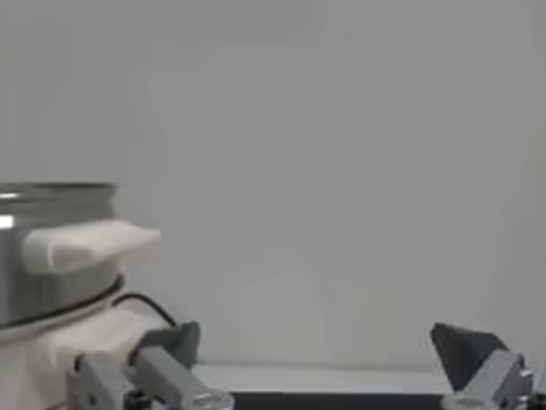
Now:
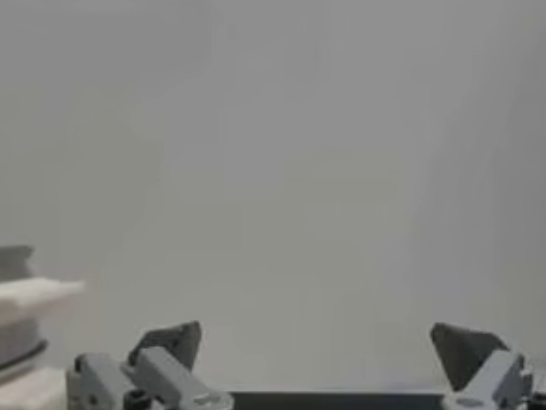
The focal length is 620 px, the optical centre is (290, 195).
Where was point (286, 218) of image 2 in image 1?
[376, 177]
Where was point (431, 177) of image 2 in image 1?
[538, 156]
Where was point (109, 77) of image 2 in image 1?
[216, 8]
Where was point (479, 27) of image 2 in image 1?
out of view
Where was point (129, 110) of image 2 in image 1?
[232, 45]
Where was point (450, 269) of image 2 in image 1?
[541, 255]
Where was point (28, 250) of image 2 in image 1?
[112, 188]
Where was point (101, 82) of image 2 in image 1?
[208, 13]
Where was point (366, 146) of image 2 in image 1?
[473, 113]
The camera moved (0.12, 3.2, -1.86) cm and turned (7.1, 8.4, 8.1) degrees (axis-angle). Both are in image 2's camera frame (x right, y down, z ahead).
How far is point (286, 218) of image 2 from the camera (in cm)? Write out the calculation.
Match in image 1: (376, 177)
Lens distortion: small
Corrected for the turn = (376, 177) rotated by (-7.1, -8.4, -8.1) degrees = (287, 248)
Disparity in y = 248 − 218 = 30 px
Pixels from centre = 248 − 195 = 53 px
Depth = (focal length × move down − pixels from centre × move ahead) / disparity = (620 × 3.2 − 53 × (-1.86)) / 30 = (1984 − (-98.58)) / 30 = 2082.58 / 30 = 69.4 cm
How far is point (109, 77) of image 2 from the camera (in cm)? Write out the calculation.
Match in image 1: (216, 8)
Lens distortion: small
Corrected for the turn = (216, 8) rotated by (-7.1, -8.4, -8.1) degrees = (104, 103)
Disparity in y = 103 − 77 = 26 px
Pixels from centre = 103 − 195 = -92 px
Depth = (focal length × move down − pixels from centre × move ahead) / disparity = (620 × 3.2 − (-92) × (-1.86)) / 26 = (1984 − 171.12) / 26 = 1812.88 / 26 = 69.7 cm
